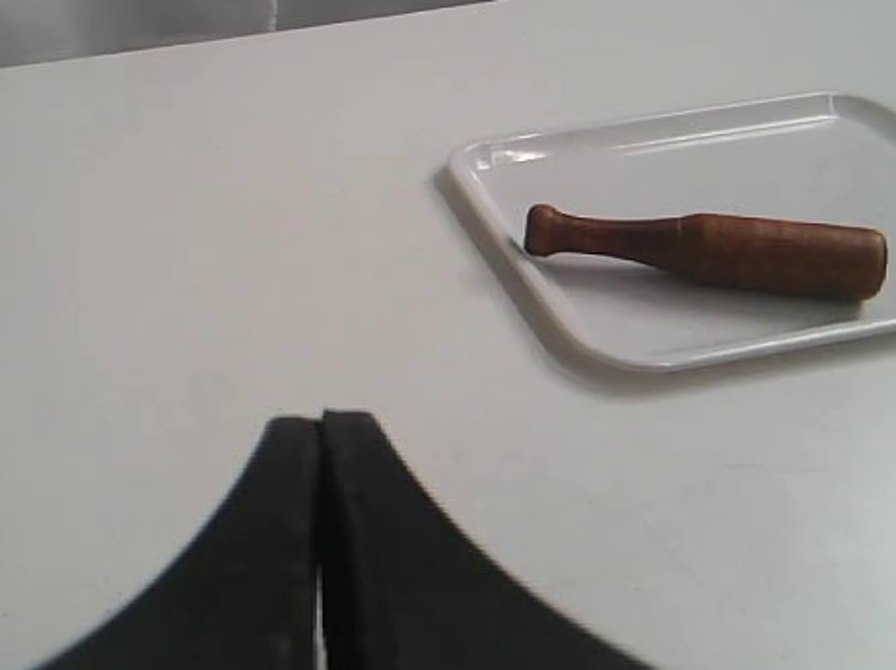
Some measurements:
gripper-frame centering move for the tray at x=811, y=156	Right by 0.25 m, down by 0.04 m.
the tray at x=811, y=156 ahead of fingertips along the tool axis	0.37 m.
